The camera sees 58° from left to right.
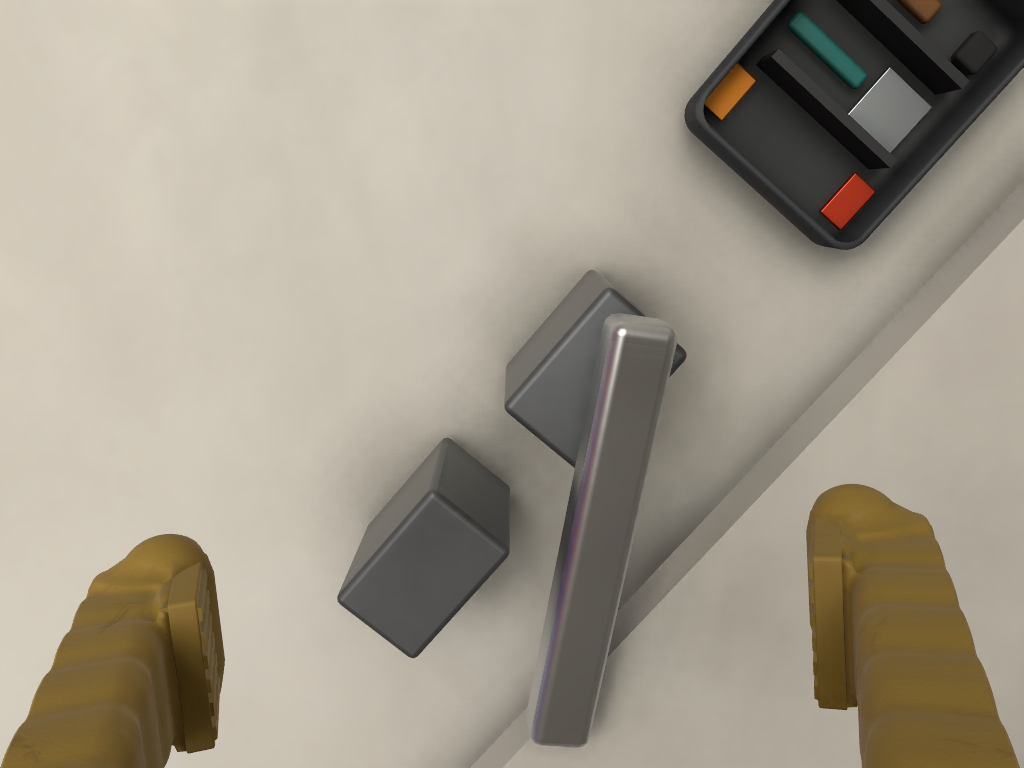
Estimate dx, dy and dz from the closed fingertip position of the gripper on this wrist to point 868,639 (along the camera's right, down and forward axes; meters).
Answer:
(0.059, -0.008, -0.075)

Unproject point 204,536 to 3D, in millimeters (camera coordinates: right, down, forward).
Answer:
(-144, 72, 435)

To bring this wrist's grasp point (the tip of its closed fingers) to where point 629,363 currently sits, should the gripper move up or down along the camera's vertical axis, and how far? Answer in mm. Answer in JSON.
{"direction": "up", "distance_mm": 57}

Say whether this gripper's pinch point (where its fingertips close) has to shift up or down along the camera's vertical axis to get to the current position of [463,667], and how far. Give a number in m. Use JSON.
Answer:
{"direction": "down", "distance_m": 0.087}

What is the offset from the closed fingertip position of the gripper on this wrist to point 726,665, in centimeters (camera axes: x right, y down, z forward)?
(8.6, 6.3, 14.4)

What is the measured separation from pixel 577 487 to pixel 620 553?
1.14 inches

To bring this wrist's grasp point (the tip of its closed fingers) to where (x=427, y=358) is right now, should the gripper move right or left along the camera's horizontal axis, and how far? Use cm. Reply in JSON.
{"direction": "left", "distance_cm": 3.8}

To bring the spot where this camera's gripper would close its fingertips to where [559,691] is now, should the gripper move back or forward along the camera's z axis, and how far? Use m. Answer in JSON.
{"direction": "forward", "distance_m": 0.120}

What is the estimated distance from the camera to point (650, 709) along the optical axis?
0.376 metres

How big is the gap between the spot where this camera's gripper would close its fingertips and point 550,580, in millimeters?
216

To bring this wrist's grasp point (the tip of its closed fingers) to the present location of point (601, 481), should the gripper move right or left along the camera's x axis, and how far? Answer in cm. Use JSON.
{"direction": "right", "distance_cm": 3.1}

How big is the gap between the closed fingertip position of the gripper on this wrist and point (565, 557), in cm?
11.0

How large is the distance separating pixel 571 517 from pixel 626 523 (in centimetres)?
2.0

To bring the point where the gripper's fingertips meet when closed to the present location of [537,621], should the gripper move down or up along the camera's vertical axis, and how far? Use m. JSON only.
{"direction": "down", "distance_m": 0.064}

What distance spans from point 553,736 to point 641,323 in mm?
163

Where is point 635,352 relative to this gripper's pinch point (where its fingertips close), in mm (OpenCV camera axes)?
(42, -61, 84)

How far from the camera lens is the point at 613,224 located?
0.405 metres

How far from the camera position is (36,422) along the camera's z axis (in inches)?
16.68

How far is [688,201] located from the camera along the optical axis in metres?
0.403

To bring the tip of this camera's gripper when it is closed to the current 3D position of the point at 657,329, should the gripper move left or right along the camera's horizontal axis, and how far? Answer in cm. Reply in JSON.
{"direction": "right", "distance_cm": 4.9}
